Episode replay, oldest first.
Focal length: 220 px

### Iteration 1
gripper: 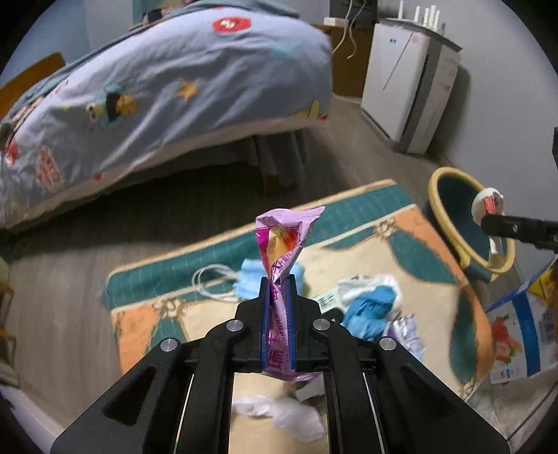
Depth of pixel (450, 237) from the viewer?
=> 10.5 inches
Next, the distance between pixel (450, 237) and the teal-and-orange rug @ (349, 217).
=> 7.1 inches
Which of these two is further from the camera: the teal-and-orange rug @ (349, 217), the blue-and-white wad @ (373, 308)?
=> The teal-and-orange rug

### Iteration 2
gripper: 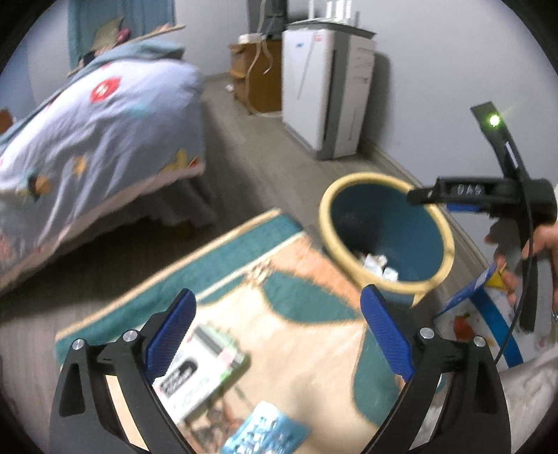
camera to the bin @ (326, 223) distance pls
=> 12.5 inches
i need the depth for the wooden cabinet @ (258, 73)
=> 39.9 inches
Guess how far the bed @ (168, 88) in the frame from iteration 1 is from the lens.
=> 12.2 inches
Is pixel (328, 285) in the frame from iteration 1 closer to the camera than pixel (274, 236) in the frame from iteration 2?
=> Yep
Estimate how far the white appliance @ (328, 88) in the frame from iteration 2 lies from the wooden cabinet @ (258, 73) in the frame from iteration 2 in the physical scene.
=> 24.8 inches
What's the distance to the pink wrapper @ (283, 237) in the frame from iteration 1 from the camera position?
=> 4.9 inches
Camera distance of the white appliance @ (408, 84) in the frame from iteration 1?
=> 22.5 inches
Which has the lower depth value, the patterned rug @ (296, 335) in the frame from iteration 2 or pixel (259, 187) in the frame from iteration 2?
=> The patterned rug @ (296, 335) in the frame from iteration 2
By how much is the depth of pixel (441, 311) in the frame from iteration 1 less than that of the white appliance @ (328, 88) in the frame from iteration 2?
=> 16.5 inches
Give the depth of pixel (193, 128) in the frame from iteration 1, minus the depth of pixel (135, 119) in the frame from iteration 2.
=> 3.1 inches
